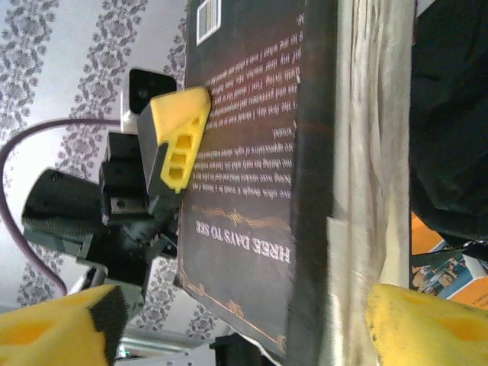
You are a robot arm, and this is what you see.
- Sweeping across the picture rightward, which of the orange booklet at 450,283 or the book at 259,152 gets touched last?
= the orange booklet
- To make the book at 259,152 as far from the camera as the orange booklet at 450,283, which way would the book at 259,152 need to move, toward the camera or away from the camera?
= away from the camera
- Which way, leftward or rightward in the camera's view, must the orange booklet at 450,283 be slid to knock into the book at 259,152?
= leftward
- To get the book at 259,152 sharp after focusing on the orange booklet at 450,283, would the focus have to move closer in?
= yes
